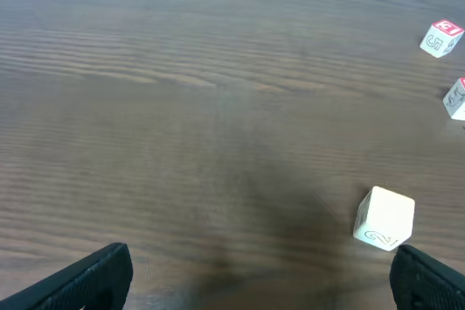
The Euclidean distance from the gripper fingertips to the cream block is 12.3 cm.
